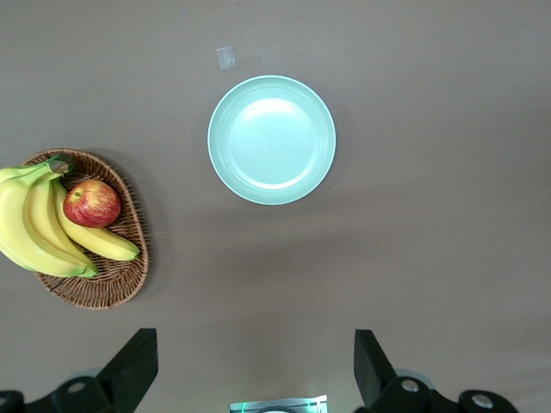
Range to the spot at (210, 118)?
0.529 m, roughly.

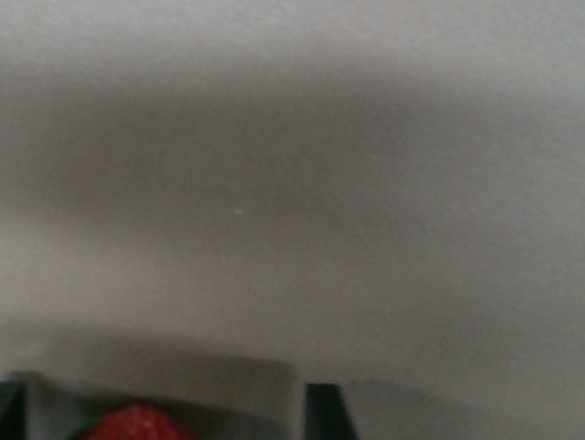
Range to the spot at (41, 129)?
0.138 m, roughly.

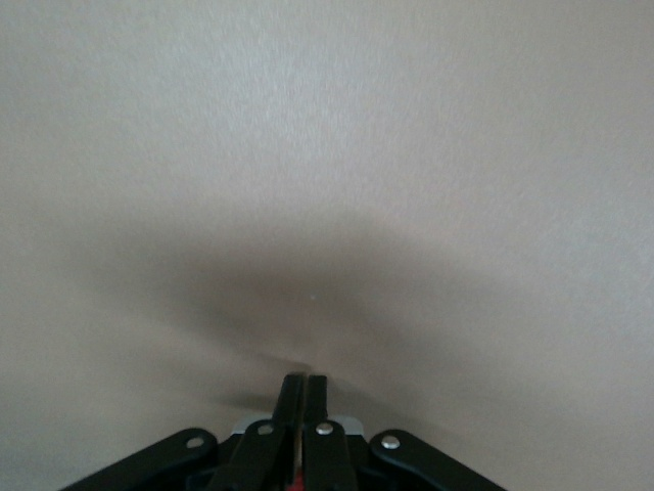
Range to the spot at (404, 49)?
0.140 m, roughly.

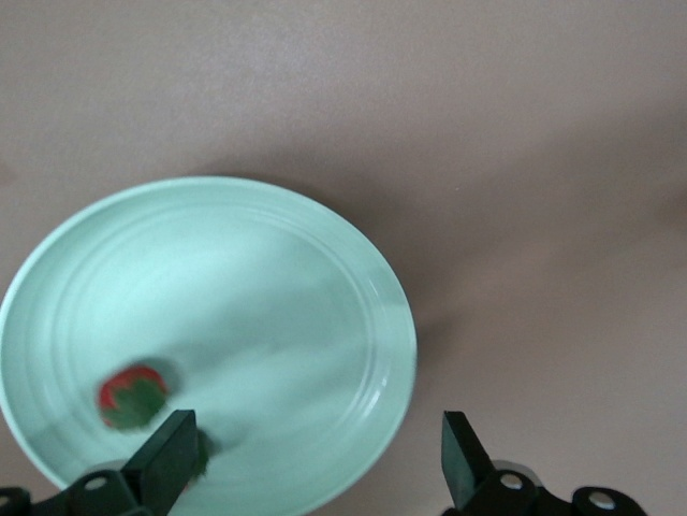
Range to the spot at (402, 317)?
0.218 m, roughly.

